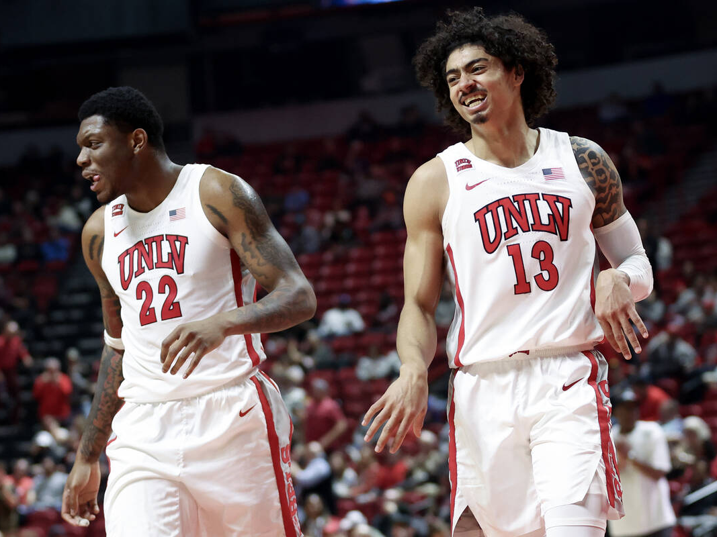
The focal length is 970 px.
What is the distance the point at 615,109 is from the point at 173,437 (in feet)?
58.6

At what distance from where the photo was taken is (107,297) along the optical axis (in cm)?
421

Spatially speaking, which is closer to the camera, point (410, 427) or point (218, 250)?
point (410, 427)

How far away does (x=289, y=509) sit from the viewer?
3.75 m

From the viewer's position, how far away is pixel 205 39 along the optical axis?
22403 mm

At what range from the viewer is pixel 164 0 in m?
20.0

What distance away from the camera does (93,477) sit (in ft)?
13.7

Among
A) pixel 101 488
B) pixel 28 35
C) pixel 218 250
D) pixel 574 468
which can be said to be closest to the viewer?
pixel 574 468

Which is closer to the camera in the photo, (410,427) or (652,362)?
(410,427)

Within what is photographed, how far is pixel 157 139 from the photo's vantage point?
417 cm

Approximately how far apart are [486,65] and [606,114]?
678 inches

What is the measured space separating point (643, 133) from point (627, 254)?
16.4 meters

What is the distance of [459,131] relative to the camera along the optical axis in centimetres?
405

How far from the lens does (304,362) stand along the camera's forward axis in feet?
45.3

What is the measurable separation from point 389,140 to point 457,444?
1781 cm

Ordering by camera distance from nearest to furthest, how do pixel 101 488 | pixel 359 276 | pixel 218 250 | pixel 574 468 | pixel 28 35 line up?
1. pixel 574 468
2. pixel 218 250
3. pixel 101 488
4. pixel 359 276
5. pixel 28 35

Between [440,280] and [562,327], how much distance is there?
0.53 meters

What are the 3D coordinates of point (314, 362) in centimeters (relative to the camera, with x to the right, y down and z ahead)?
(-63, 136, 1402)

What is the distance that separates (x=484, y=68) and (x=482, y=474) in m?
1.53

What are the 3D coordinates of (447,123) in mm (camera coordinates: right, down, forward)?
(372, -606, 4028)

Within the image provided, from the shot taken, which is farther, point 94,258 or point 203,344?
point 94,258

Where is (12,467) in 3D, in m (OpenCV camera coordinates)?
(-5.04, 2.90, 14.07)

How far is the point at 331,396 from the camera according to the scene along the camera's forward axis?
44.1ft
